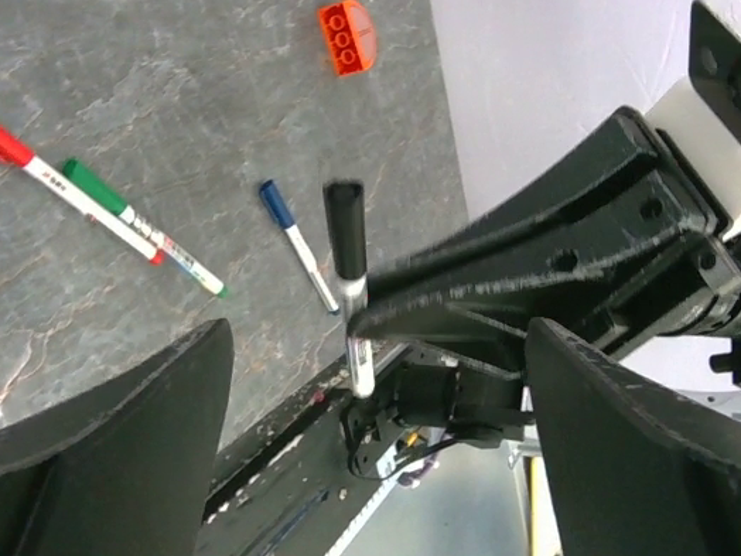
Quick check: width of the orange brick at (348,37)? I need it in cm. 4.7
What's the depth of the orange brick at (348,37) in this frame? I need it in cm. 56.6
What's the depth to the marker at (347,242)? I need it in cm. 18.8
